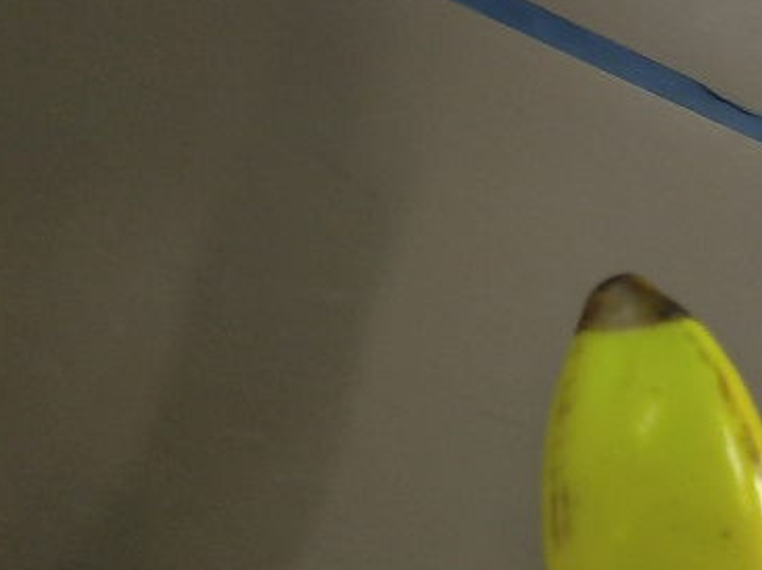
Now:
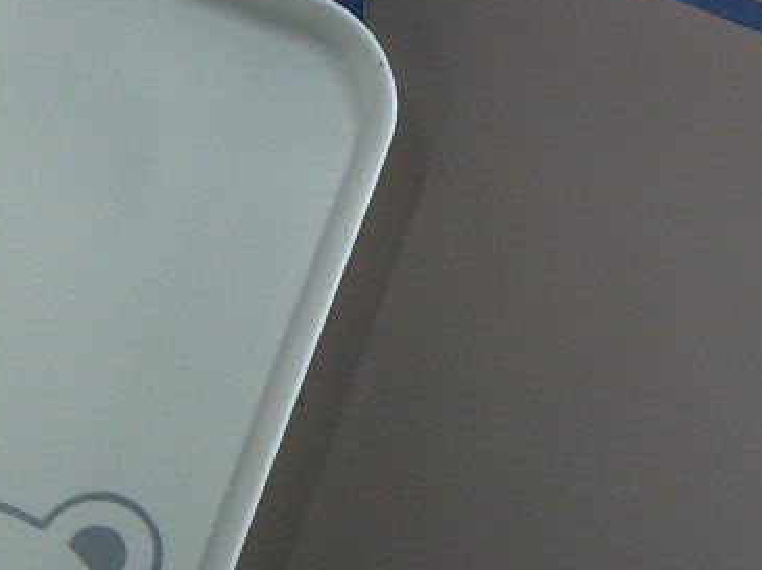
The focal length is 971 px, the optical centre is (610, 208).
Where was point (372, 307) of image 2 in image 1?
out of view
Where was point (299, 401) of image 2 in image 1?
out of view
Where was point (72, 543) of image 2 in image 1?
out of view
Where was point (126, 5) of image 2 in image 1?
out of view
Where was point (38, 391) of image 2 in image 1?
out of view
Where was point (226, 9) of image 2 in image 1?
out of view
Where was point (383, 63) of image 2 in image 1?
out of view
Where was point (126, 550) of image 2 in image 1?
out of view
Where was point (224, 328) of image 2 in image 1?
out of view
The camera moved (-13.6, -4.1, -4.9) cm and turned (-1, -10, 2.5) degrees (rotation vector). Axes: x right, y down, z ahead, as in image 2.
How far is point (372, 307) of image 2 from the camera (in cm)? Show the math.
In image 1: out of view, so can't triangulate
Depth by eye ≈ 29.7 cm
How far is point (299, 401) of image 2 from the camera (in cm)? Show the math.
In image 1: out of view, so can't triangulate
Depth by eye ≈ 29.2 cm
